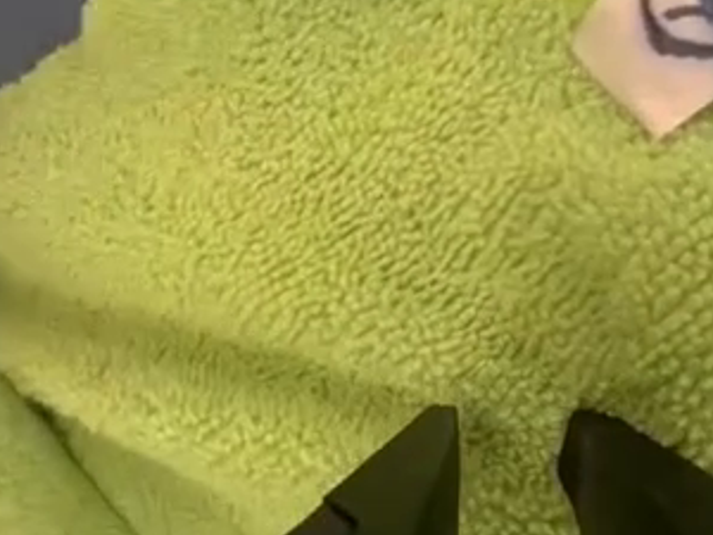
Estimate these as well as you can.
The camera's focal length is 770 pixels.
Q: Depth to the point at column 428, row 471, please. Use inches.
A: About 3.2 in from the camera.
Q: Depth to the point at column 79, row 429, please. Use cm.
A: I'd estimate 16.7 cm.
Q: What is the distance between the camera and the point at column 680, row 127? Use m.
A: Looks like 0.107 m.
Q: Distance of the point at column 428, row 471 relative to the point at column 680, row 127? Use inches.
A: About 2.5 in apart.
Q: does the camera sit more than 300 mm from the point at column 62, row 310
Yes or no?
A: no
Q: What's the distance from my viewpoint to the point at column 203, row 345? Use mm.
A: 149 mm from the camera.
